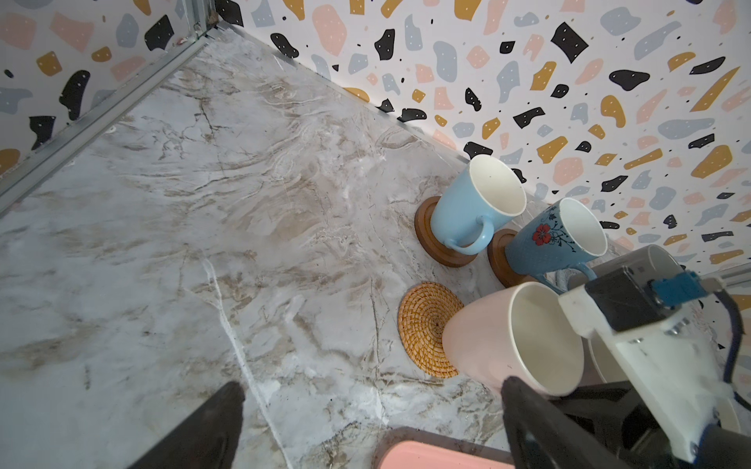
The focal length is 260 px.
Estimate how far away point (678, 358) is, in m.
0.149
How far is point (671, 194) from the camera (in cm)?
50.8
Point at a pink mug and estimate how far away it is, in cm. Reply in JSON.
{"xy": [479, 345], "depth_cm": 21.9}
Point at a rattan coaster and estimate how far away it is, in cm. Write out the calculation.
Location: (422, 325)
Edge pixels: (425, 372), (433, 282)
Apparent size = sqrt((433 - 425)**2 + (372 - 282)**2) = 90 px
Physical size ~ 10.3 cm
Distance from the camera = focal length * physical size / apparent size = 260 * 10.3 / 90 = 29.8 cm
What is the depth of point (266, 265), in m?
0.283
